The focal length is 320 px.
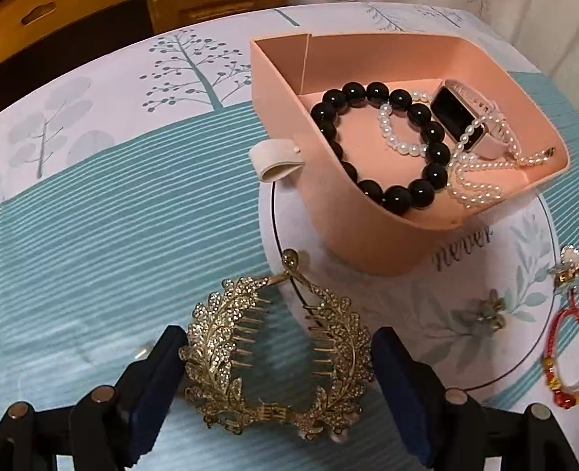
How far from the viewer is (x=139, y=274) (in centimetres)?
13.7

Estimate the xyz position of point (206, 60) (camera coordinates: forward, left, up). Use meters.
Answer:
(0.210, 0.062, 0.135)

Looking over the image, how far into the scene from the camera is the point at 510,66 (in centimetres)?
26.6

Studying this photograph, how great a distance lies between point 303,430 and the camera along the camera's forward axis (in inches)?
3.80

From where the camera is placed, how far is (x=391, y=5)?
28.9 centimetres

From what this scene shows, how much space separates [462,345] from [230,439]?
116 millimetres

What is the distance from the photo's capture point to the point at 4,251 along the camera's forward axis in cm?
13.3

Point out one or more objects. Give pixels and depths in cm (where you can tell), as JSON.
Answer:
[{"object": "white smartwatch", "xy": [473, 116], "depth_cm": 16.1}, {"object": "white clip", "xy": [278, 157], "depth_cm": 13.3}, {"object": "wooden dresser", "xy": [72, 15], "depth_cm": 44.4}, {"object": "black bead bracelet", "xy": [386, 144]}, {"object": "pink tray", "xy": [293, 108], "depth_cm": 12.5}, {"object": "pearl strand", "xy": [470, 201]}]

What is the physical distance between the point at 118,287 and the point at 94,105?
0.14m

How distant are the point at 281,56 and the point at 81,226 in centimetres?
14.5

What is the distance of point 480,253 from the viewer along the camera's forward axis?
155 mm

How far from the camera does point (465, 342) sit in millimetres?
133

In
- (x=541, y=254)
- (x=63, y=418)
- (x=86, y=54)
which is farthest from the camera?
(x=86, y=54)

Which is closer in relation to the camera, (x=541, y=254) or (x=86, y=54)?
(x=541, y=254)

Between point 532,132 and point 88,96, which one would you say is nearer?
point 532,132

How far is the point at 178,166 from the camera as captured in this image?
0.539 ft

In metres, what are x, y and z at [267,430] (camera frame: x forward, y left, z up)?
(0.112, 0.008, -0.080)

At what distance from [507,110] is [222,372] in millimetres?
246
